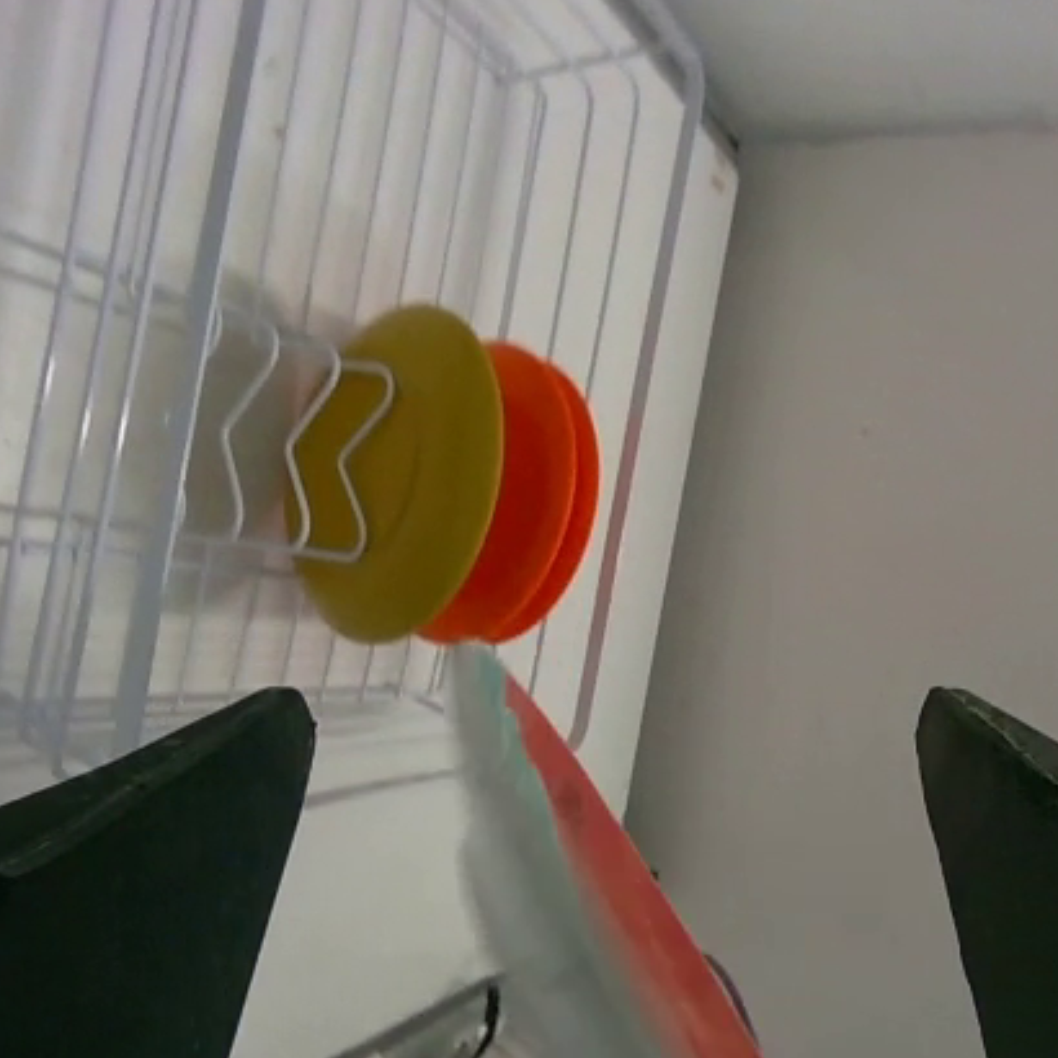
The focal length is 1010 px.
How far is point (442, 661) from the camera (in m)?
0.63
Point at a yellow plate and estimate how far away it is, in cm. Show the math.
Position in the image: (424, 468)
Opposite edges: (398, 310), (398, 638)
Apparent size = 638 - 310 = 328 px
Physical size: about 13.7 cm
Depth = focal length * physical size / apparent size = 1010 * 13.7 / 328 = 42.2 cm
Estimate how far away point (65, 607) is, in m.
0.40
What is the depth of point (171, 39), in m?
0.39
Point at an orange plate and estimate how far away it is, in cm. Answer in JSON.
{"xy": [540, 439], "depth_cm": 45.6}
